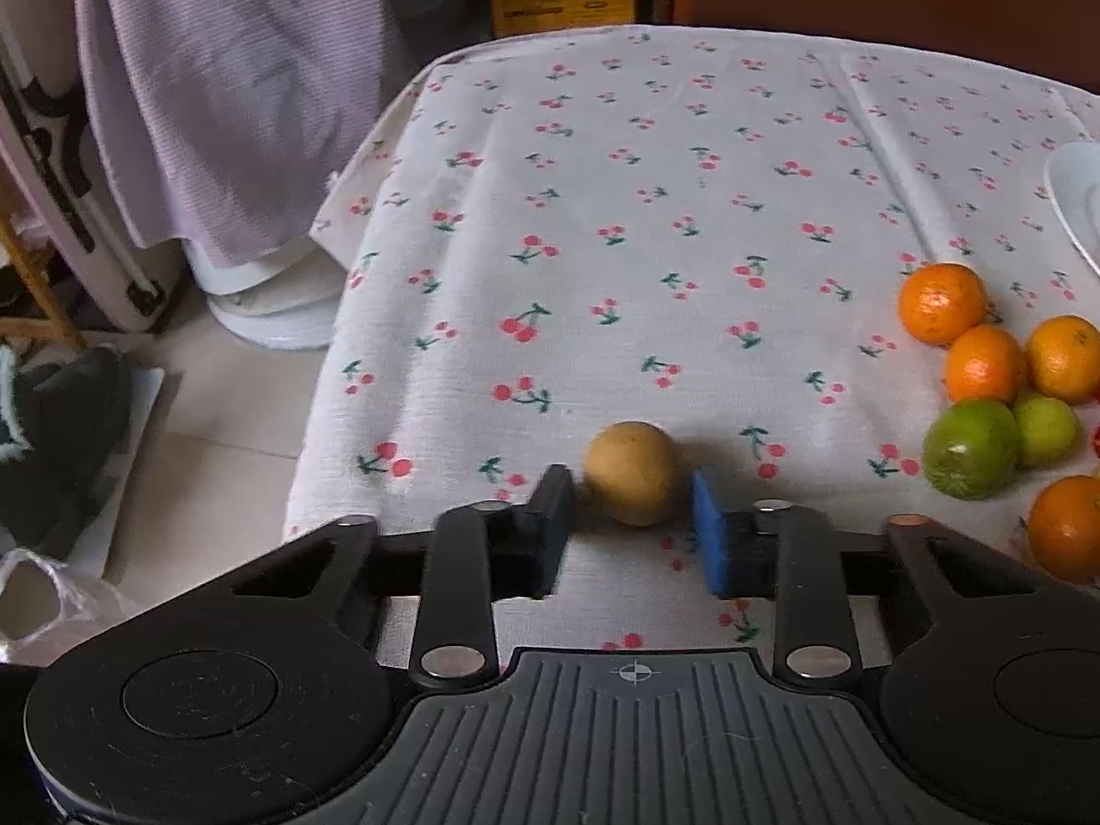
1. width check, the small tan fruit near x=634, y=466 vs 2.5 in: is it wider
No.
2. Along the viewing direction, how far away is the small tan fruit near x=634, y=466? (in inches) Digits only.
5.9
